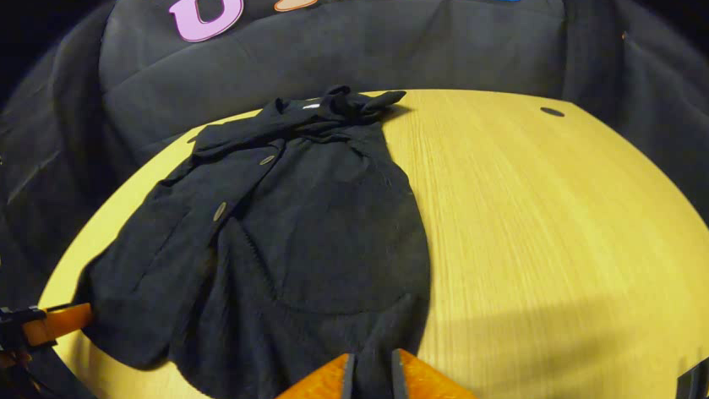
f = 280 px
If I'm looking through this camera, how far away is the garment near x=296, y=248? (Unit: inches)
Somewhere near 7.6 inches.
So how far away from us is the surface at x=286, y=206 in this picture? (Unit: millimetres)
242 millimetres, roughly.
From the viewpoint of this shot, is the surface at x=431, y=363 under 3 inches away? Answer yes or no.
No
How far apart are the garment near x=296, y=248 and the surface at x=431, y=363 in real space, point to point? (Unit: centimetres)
About 12.6 centimetres apart.
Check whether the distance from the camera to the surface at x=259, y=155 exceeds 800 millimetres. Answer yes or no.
No
